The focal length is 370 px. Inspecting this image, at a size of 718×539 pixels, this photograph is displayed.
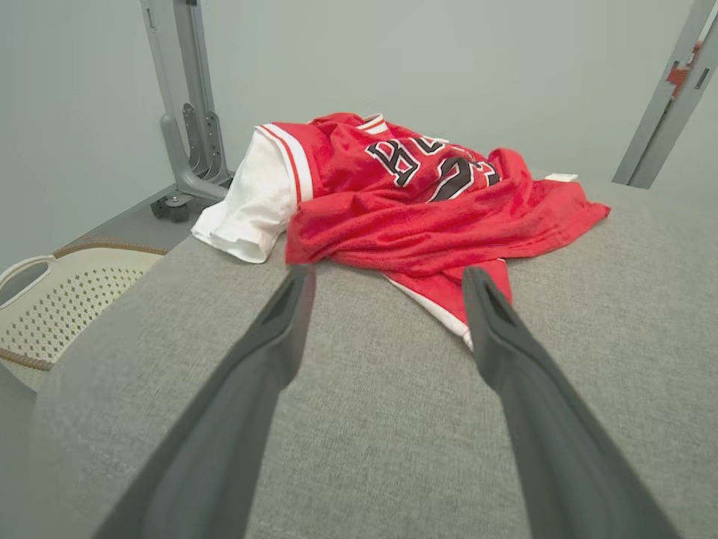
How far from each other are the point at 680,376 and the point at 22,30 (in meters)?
0.928

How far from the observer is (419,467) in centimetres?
18.8

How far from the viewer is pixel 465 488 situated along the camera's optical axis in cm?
18.1

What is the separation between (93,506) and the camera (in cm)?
18.3

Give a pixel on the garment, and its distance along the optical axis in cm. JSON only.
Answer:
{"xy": [415, 209], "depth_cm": 28.5}

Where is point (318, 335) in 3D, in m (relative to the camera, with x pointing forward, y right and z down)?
(0.239, -0.025, 0.042)

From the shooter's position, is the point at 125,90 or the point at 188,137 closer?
the point at 125,90

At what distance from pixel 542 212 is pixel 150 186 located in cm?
89.8

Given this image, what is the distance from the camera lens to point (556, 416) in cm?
6.3

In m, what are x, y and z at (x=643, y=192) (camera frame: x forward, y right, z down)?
(0.423, 0.351, -0.095)

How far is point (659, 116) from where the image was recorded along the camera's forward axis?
0.635 m

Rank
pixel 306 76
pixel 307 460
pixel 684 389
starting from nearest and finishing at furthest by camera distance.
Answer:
pixel 307 460 < pixel 684 389 < pixel 306 76

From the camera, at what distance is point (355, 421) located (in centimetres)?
20.2

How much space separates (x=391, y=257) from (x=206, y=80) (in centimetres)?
89.4

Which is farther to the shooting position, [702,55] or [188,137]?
[188,137]

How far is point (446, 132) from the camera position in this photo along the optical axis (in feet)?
2.578

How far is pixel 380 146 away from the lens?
0.984 feet

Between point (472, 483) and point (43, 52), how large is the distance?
0.860 metres
